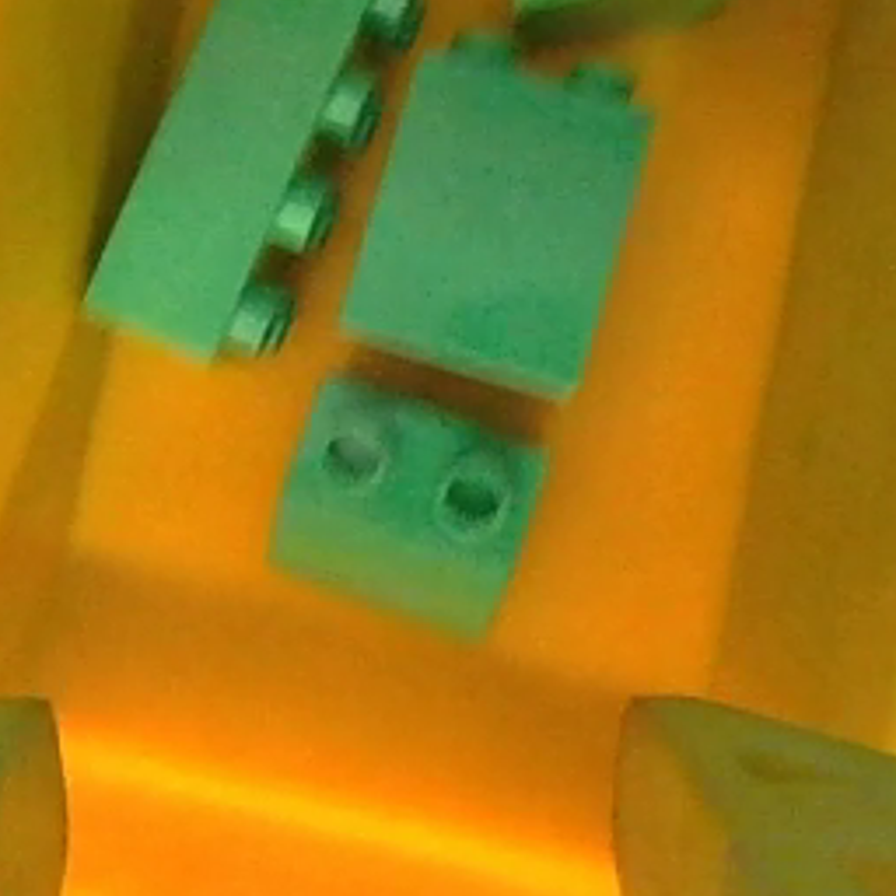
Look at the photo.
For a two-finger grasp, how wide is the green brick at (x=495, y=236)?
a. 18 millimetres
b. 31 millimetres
b.

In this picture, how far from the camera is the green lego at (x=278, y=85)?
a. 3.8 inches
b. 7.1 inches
b.

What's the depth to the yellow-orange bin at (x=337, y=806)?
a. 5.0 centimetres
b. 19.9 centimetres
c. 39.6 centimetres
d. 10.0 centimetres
b.

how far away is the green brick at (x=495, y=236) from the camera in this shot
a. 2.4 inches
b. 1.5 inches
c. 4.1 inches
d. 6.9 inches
d.

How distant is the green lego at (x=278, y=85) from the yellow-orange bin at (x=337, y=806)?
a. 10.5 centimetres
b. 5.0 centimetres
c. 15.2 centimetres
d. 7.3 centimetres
a.

